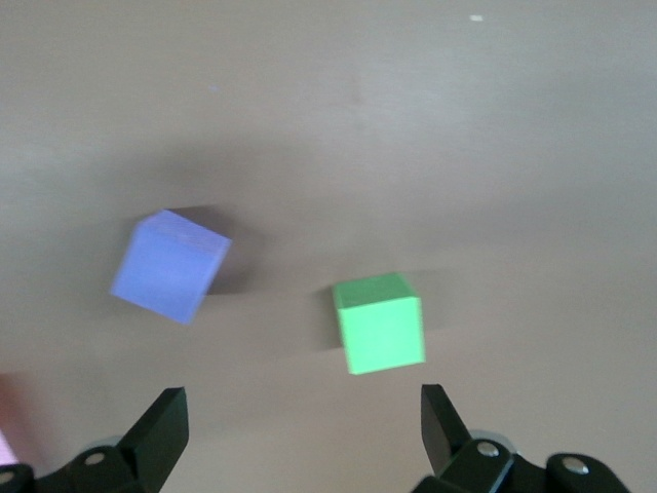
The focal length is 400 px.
Tell me which of the surface at (172, 300) and the surface at (317, 180) is more distant from the lens. Looks like the surface at (317, 180).
How far away does the surface at (581, 256) sit from the point where this was shot, in inches? Its depth is about 15.1 inches.
Estimate, in the real 3D scene, the distance from the surface at (347, 235) to the surface at (446, 240). Answer in inches. Roughly 3.6 inches in a straight line.
